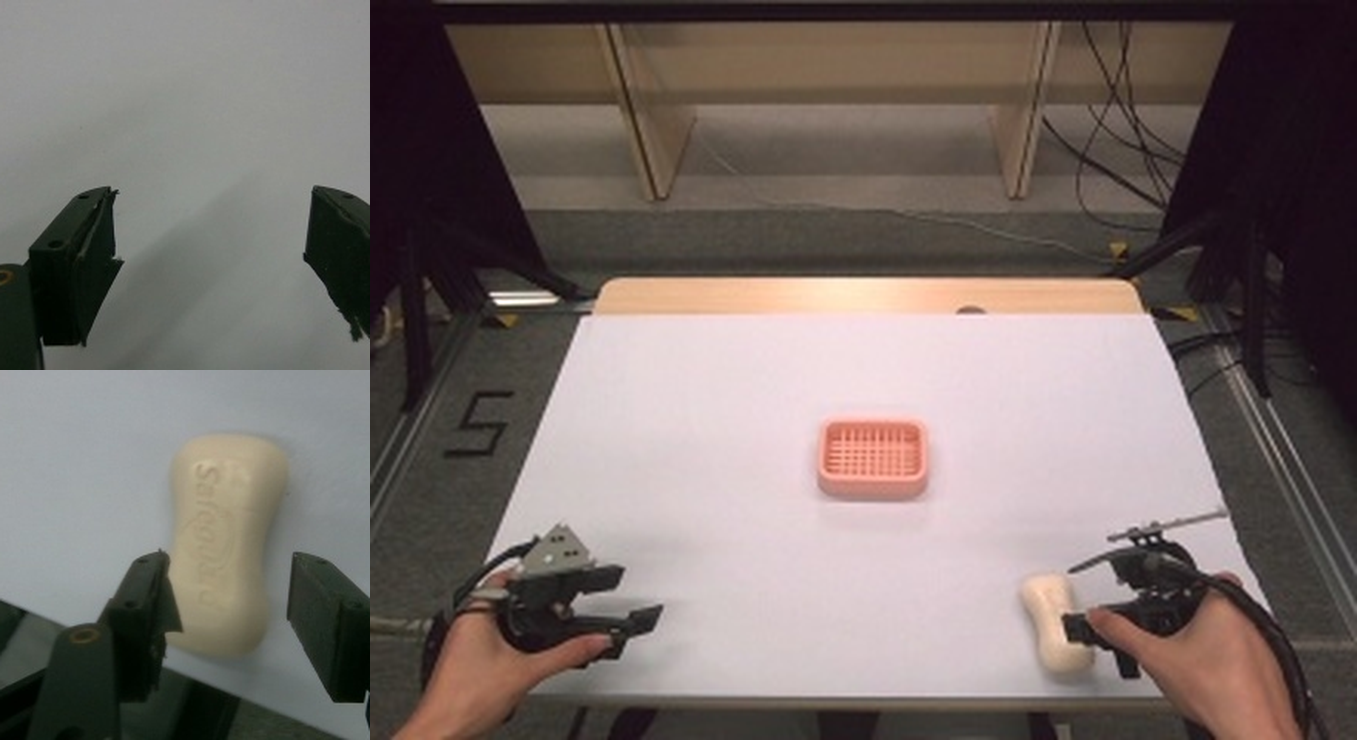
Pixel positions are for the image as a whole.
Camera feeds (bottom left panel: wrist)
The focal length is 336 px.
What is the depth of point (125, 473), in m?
0.185
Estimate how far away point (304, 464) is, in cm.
16.2
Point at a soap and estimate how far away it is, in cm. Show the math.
Location: (227, 547)
Opposite edges: (224, 657), (230, 434)
Apparent span = √((230 − 224)² + (657 − 434)²) = 223 px
Real span ≈ 10.1 cm
Depth = focal length × real span ÷ apparent span = 336 × 10.1 ÷ 223 = 15.2 cm
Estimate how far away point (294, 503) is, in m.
0.163
